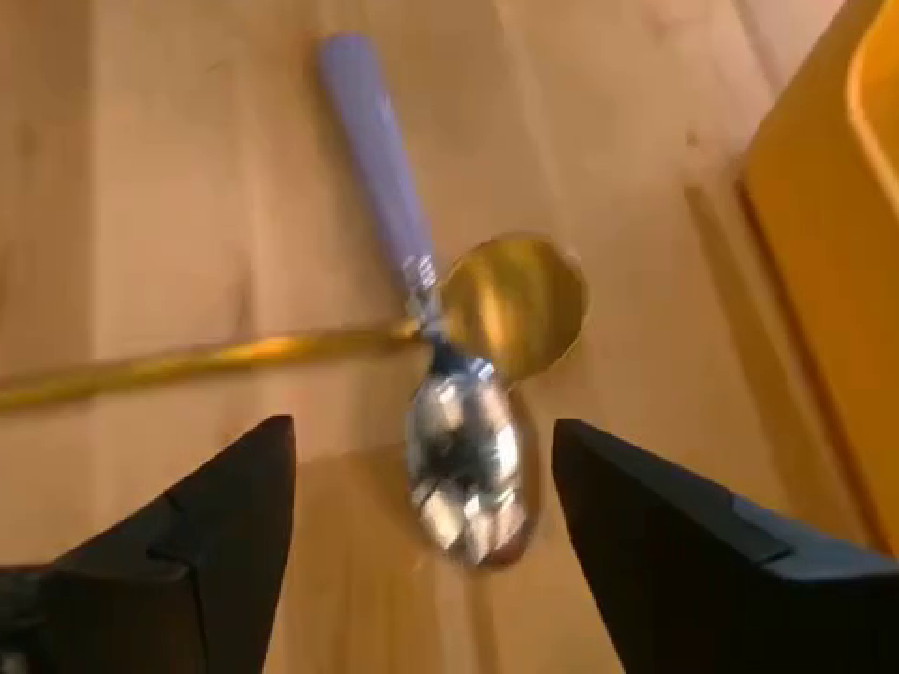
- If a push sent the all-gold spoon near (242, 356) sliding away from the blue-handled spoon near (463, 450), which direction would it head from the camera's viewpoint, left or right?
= left
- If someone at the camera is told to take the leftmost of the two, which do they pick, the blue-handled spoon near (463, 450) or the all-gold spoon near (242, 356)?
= the all-gold spoon
